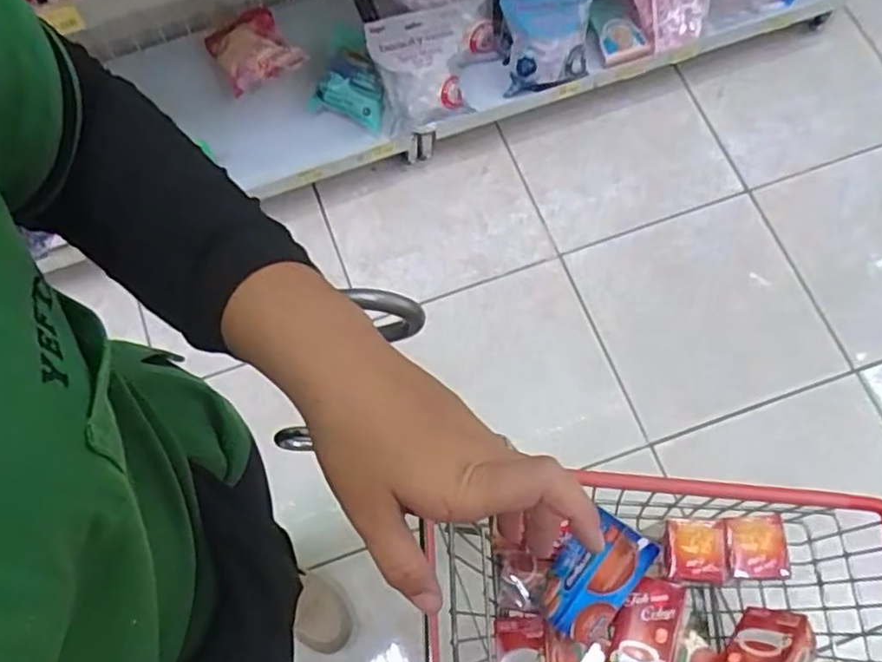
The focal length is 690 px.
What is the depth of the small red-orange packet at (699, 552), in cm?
69.8
